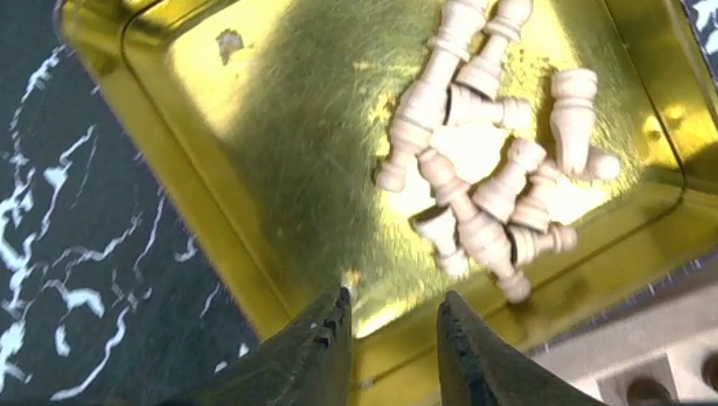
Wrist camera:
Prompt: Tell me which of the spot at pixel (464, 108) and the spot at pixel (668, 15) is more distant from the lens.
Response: spot at pixel (464, 108)

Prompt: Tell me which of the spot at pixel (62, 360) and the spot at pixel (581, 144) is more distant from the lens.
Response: spot at pixel (62, 360)

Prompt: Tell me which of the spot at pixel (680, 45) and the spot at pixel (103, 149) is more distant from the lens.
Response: spot at pixel (103, 149)

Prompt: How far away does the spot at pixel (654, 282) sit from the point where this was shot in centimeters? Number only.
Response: 18.8

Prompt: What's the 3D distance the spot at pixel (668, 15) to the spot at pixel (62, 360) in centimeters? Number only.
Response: 26.3

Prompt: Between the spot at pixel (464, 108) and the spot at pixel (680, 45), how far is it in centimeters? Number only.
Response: 7.5

